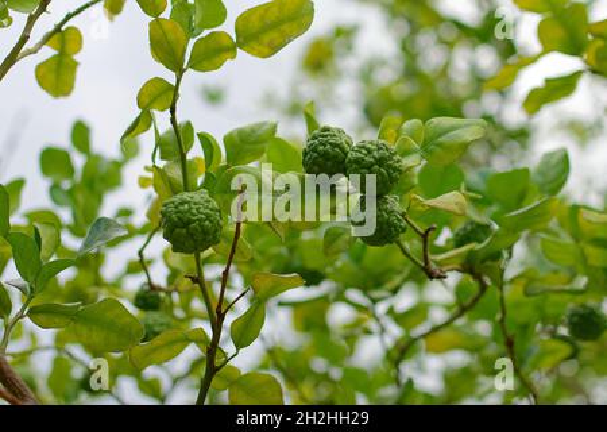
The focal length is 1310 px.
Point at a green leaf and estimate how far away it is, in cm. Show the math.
Location: (166, 347)
Endpoints: (131, 361), (204, 332)
Size in the image = sqrt((204 - 131)**2 + (361 - 332)**2) = 79 px
Actual size ~ 6.1 cm
Depth = focal length * actual size / size in the image = 1310 * 6.1 / 79 = 101.2 cm
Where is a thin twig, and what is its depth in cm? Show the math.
Location: (220, 319)
Endpoints: (201, 402), (242, 192)
Size in the image = sqrt((242 - 201)**2 + (402 - 192)**2) = 214 px
Actual size ~ 16.0 cm
Depth = focal length * actual size / size in the image = 1310 * 16.0 / 214 = 97.9 cm
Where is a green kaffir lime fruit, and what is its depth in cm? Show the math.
Location: (190, 222)
Endpoints: (185, 192), (196, 251)
Size in the image = sqrt((196 - 185)**2 + (251 - 192)**2) = 60 px
Actual size ~ 4.4 cm
Depth = focal length * actual size / size in the image = 1310 * 4.4 / 60 = 96.1 cm
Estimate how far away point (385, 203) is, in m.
0.979
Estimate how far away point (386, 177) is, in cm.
96.9
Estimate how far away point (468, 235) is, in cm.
119.1
